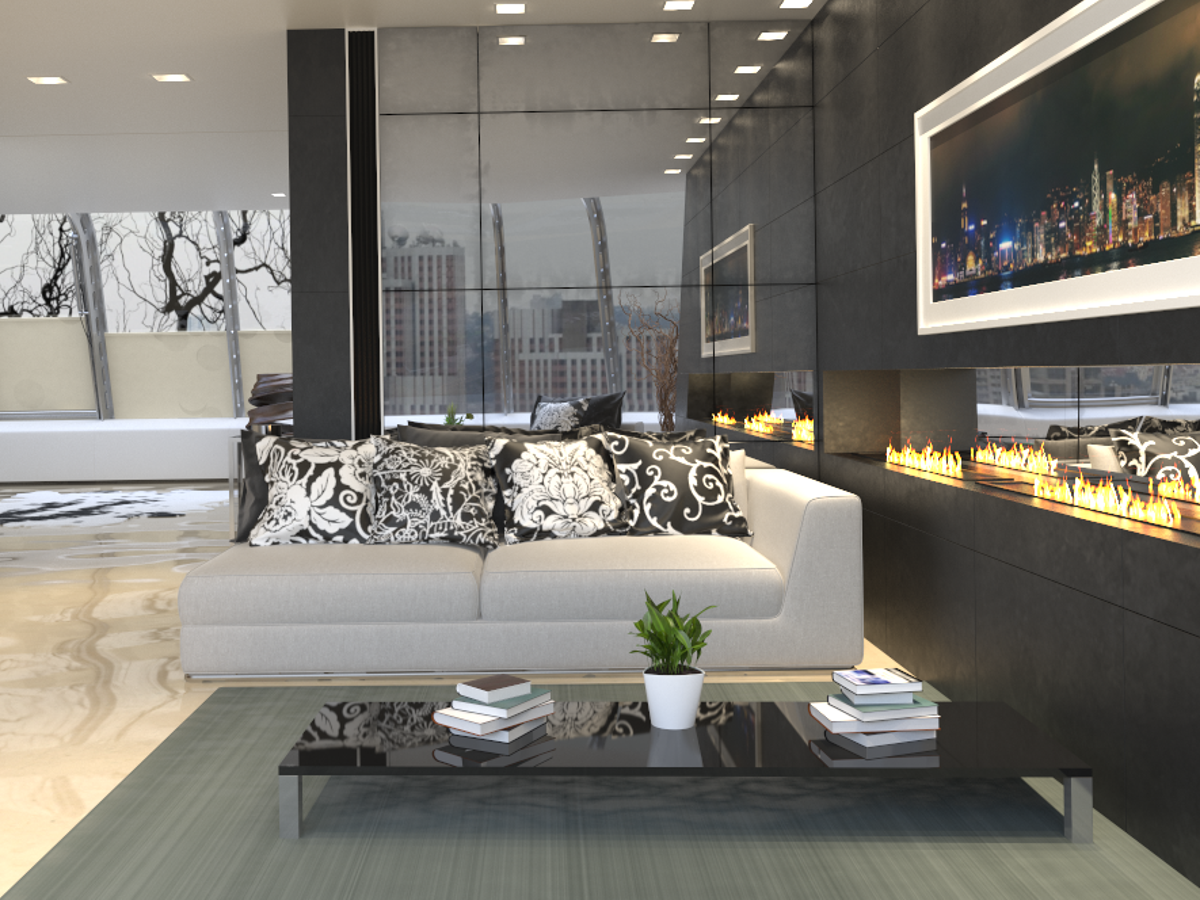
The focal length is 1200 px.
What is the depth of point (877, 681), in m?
3.185
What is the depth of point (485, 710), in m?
3.216
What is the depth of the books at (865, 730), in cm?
319.3
